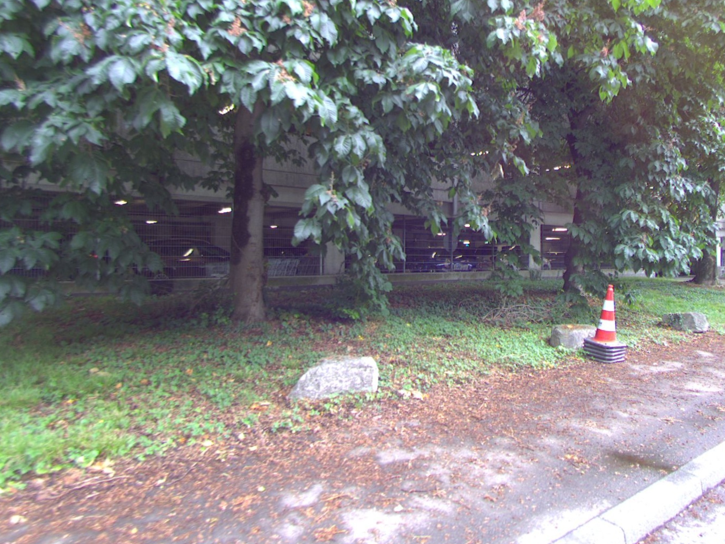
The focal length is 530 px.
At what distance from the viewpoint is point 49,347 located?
553cm

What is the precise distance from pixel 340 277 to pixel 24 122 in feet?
15.3

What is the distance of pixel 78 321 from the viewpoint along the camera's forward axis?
6903mm

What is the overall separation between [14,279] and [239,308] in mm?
2819

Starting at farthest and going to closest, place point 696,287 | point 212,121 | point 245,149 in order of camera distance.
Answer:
point 696,287 > point 245,149 > point 212,121

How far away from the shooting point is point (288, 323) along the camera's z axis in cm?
719

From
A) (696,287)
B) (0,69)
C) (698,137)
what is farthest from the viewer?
(696,287)

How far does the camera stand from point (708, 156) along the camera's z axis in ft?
28.4

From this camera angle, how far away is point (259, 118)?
3281mm

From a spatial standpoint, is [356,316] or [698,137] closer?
[356,316]

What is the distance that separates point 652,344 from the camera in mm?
7636

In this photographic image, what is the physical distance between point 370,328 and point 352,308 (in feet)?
1.41

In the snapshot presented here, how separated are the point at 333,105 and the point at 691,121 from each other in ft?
25.7

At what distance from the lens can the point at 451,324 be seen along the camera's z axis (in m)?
7.92

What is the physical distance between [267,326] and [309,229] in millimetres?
3390

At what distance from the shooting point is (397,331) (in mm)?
7243

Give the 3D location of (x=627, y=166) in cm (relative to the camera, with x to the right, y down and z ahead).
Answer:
(445, -169, 853)

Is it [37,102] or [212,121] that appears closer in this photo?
[37,102]

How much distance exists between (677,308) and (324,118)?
10323 mm

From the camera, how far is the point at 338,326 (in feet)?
24.6

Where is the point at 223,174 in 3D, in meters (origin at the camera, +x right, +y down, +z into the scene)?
(-1.96, -1.33, 7.71)

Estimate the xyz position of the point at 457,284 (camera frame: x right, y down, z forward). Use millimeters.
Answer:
(2588, 331, 14394)

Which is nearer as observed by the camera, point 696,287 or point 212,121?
point 212,121
